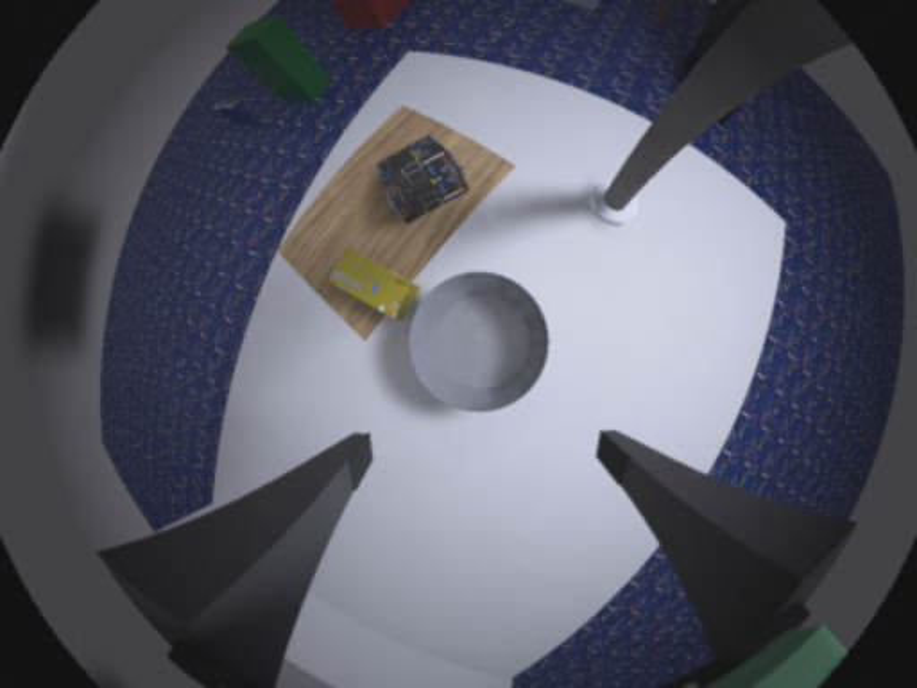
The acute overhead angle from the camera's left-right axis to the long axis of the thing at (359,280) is 29 deg.
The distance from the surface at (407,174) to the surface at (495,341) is 33.2 centimeters.
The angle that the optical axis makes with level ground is 81 deg.
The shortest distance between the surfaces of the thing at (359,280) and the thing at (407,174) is 9.3 centimeters.
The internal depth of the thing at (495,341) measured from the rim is 8.4 centimeters.
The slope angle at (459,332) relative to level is 0 deg.
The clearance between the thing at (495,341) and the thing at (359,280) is 4.4 centimeters.
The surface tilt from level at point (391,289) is 0 deg.
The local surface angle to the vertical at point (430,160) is 63 deg.
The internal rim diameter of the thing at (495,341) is 20.0 centimeters.
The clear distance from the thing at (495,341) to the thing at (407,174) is 15.6 centimeters.
